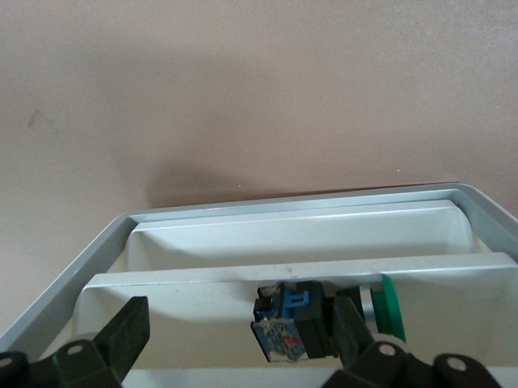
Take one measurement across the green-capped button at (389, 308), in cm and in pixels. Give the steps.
Physical span ≈ 1.2 cm
Endpoints: (374, 312), (399, 307)
Span in pixels = sqrt((399 - 374)^2 + (312 - 307)^2) = 25 px
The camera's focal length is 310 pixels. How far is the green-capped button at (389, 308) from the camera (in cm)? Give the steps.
Distance from the camera = focal length * physical span / span in pixels = 310 * 1.2 / 25 = 14.9 cm
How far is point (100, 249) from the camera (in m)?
0.225
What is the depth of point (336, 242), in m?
0.242
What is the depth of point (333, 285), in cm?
17.4
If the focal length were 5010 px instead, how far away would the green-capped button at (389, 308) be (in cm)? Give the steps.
Distance from the camera = focal length * physical span / span in pixels = 5010 * 1.2 / 25 = 240.5 cm
